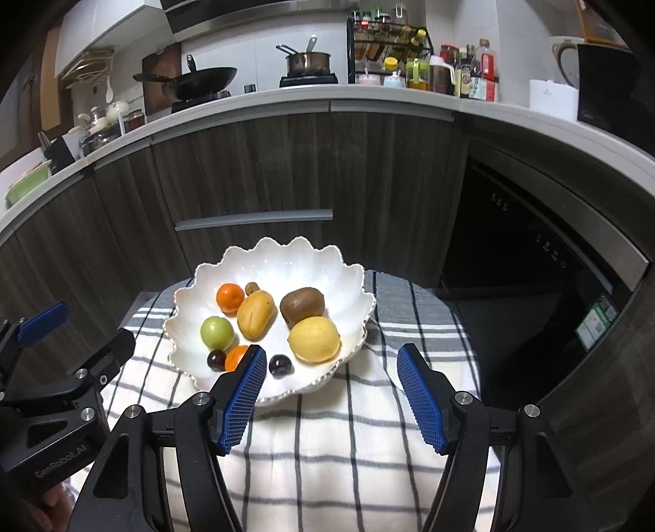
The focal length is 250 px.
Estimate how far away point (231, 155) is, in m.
0.642
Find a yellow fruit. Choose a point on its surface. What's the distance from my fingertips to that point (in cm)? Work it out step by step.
Where the fingertips would meet: at (333, 351), depth ≈ 12.9 cm
Yellow fruit: at (315, 340), depth ≈ 28.0 cm
Forward = object depth - fingertip depth = 28.0 - 12.9 = 15.1 cm
Right of the fingertips ≈ -2.0 cm
Down from the fingertips ≈ 3.0 cm
Distance = √(forward² + right² + down²) = √(15.1² + (-2.0)² + 3.0²) = 15.5 cm
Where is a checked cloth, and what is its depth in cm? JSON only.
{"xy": [339, 457], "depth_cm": 22.3}
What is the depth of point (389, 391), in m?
0.276
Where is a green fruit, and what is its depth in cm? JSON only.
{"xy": [217, 333], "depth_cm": 29.6}
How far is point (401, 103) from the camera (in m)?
0.543
